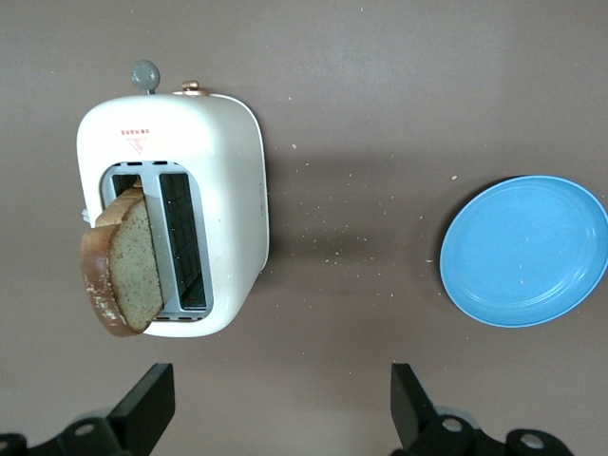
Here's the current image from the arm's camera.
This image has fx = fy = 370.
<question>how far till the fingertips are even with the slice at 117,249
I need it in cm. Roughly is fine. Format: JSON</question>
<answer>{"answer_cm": 11}</answer>
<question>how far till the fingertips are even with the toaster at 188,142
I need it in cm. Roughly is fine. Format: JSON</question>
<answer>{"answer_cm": 14}</answer>
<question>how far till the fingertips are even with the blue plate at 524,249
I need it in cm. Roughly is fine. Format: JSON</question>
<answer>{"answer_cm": 30}</answer>
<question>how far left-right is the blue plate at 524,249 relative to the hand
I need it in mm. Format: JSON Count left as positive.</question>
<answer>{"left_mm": -283}</answer>
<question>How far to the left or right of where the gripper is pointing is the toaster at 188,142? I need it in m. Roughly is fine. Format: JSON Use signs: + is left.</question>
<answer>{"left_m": 0.08}</answer>
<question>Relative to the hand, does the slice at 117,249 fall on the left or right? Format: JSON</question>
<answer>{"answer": "left"}</answer>
